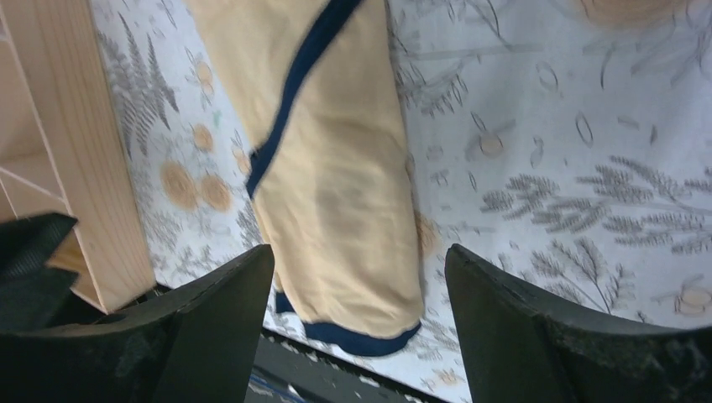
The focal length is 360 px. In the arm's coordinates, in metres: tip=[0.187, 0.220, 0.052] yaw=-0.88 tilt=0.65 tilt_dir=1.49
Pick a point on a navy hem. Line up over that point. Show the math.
Navy hem: pixel (359, 344)
Going straight down, the gripper lands at: (392, 216)
Error right in the picture ≈ -0.011 m
Error up in the picture ≈ -0.078 m
Picture right, in the arm's axes = (cos(yaw), sin(yaw)) = (cos(-0.88), sin(-0.88)) = (0.637, -0.771)
Picture up, in the arm's axes = (-sin(yaw), cos(yaw)) = (0.771, 0.637)
Move = error right × picture right + error up × picture up = -0.011 × (0.637, -0.771) + (-0.078) × (0.771, 0.637) = (-0.067, -0.041) m
Goal = tip + move = (0.187, 0.220) + (-0.067, -0.041) = (0.120, 0.179) m
Distance to move = √((-0.067)² + (-0.041)²) = 0.079 m
Already lined up (within 0.02 m)? 0.079 ≥ 0.02, so no
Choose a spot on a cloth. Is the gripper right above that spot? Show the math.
Cloth: pixel (332, 203)
Going straight down, the gripper lands at: (392, 216)
Error right in the picture ≈ -0.029 m
Error up in the picture ≈ 0.004 m
Picture right, in the arm's axes = (cos(yaw), sin(yaw)) = (cos(-0.88), sin(-0.88)) = (0.637, -0.771)
Picture up, in the arm's axes = (-sin(yaw), cos(yaw)) = (0.771, 0.637)
Move = error right × picture right + error up × picture up = -0.029 × (0.637, -0.771) + 0.004 × (0.771, 0.637) = (-0.015, 0.025) m
Goal = tip + move = (0.187, 0.220) + (-0.015, 0.025) = (0.172, 0.245) m
Distance to move = √((-0.015)² + 0.025²) = 0.029 m
Lined up (within 0.02 m)? 0.029 ≥ 0.02, so no
